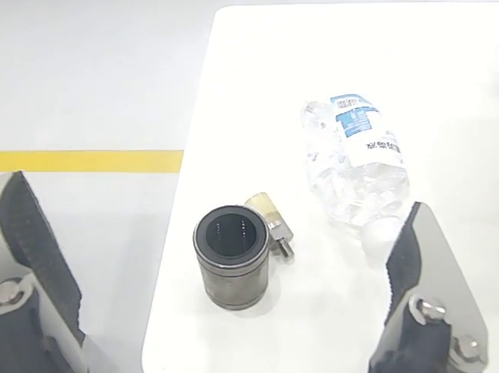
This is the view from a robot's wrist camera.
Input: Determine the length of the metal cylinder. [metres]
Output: about 0.079 m
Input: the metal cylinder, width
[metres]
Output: about 0.047 m
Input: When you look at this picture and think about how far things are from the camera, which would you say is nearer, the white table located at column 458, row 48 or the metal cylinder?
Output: the metal cylinder
